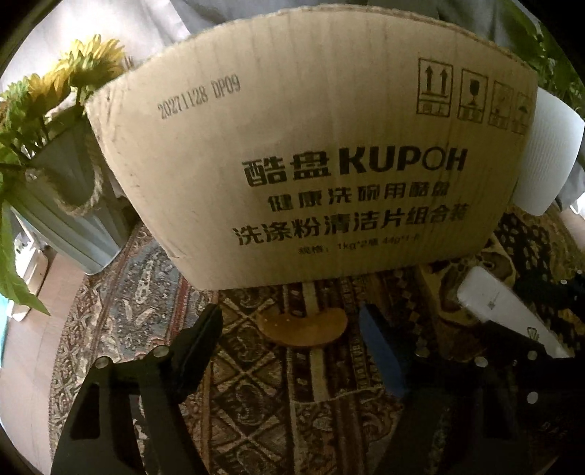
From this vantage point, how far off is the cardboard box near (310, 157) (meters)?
0.081m

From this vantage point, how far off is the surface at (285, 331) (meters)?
0.124m

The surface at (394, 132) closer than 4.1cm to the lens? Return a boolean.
false

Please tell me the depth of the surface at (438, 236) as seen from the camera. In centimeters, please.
11.6cm

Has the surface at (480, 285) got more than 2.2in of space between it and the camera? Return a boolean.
true

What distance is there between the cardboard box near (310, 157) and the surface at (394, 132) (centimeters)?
3.5cm

